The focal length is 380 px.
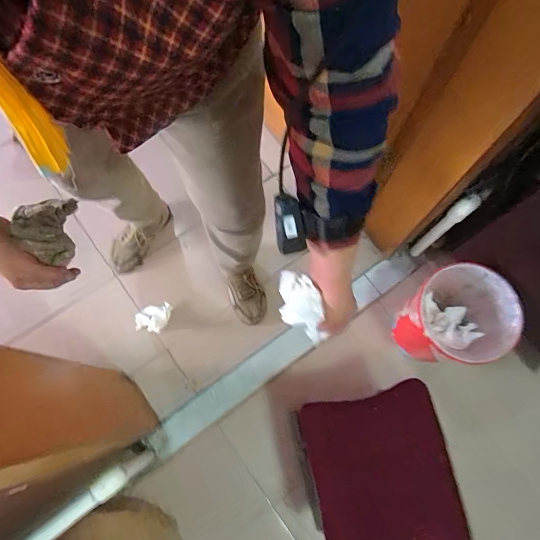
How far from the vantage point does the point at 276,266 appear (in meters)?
1.103

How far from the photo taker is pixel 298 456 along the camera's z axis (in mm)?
984

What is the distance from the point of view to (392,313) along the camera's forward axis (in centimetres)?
111.4

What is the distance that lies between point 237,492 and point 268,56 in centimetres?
101.5

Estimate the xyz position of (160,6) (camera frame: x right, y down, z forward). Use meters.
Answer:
(-0.062, -0.146, 0.230)

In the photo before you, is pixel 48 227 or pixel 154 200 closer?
pixel 48 227

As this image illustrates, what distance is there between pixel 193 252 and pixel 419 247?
684 mm

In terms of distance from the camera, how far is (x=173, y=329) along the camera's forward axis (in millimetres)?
1089

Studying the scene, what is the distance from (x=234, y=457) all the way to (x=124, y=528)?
0.310 meters

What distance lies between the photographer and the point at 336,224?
431 mm

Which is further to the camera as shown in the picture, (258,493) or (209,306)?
(209,306)

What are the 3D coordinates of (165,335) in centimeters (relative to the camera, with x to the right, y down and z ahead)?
(-30.6, 19.8, 107.9)

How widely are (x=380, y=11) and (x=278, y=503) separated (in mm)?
1039

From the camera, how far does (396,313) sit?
1100 millimetres

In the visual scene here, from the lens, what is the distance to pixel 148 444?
3.166 ft

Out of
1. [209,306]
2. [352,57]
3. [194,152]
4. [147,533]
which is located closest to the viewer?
[352,57]

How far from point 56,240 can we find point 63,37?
1.049 feet

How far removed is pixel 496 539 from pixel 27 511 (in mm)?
1239

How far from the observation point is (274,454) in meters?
0.985

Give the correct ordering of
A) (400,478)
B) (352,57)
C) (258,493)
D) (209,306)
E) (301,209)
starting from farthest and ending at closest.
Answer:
(209,306) > (258,493) > (400,478) > (301,209) > (352,57)

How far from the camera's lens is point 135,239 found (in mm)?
1117

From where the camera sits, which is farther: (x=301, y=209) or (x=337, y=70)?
(x=301, y=209)

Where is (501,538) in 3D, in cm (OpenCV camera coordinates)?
(66.5, 77.3, 99.8)
